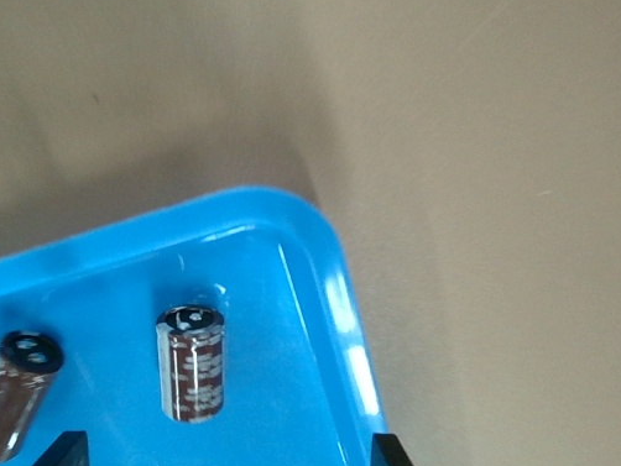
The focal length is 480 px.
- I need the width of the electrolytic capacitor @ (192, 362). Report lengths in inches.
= 1.1
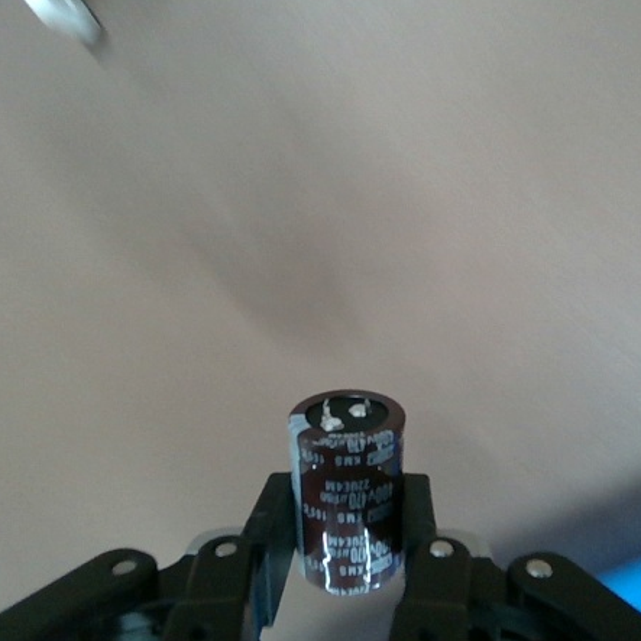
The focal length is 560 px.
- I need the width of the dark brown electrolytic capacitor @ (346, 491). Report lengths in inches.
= 1.1
